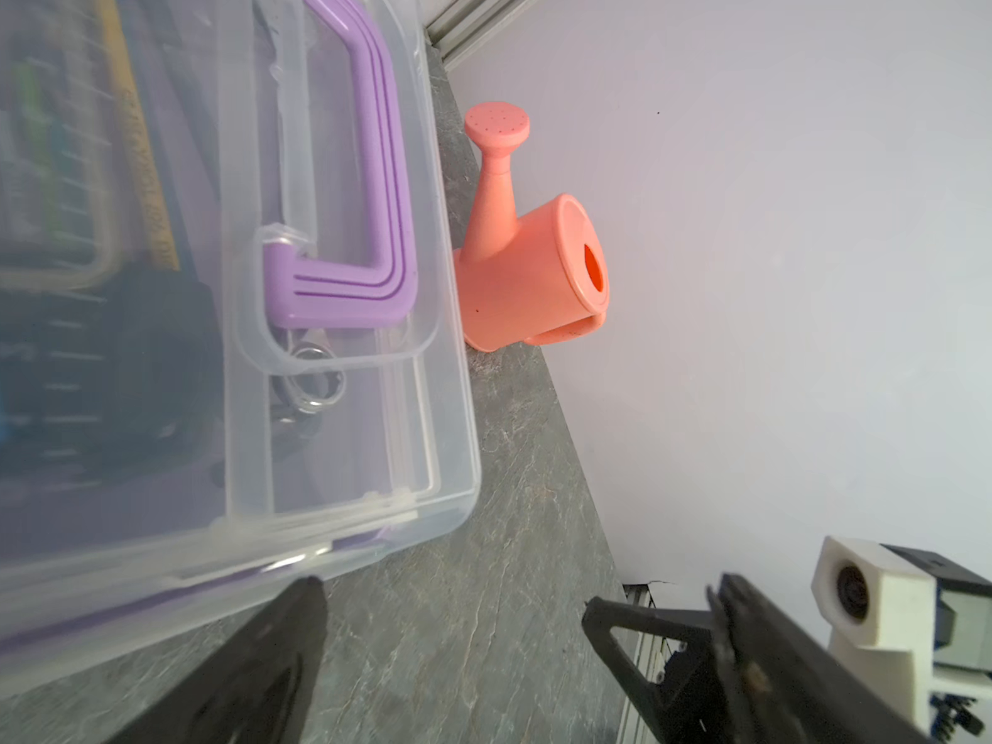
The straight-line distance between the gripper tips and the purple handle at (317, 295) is 9.6 cm.
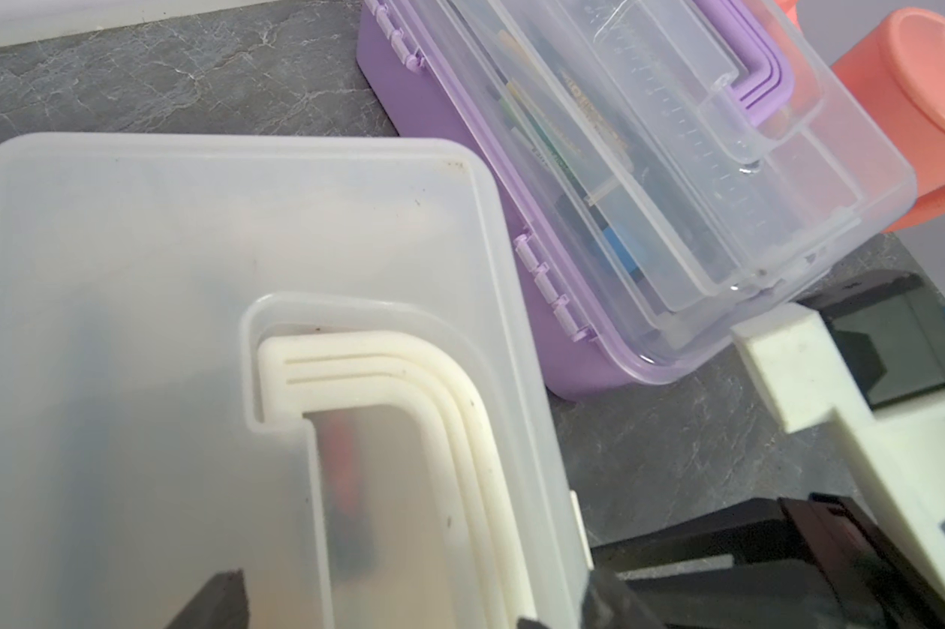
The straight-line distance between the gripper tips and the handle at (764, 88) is 23.9 cm.
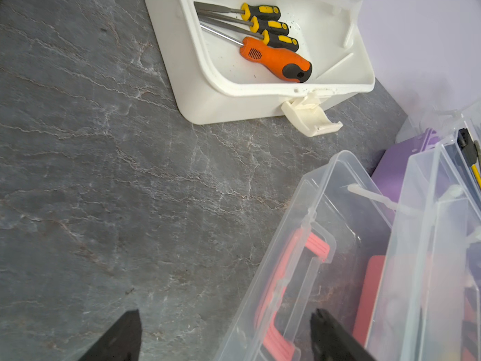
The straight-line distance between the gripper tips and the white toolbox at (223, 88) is 14.1 cm.
